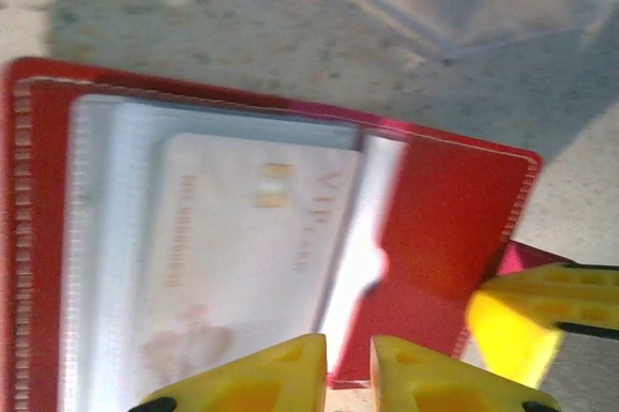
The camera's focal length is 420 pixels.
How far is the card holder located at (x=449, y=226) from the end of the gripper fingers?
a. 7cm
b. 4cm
a
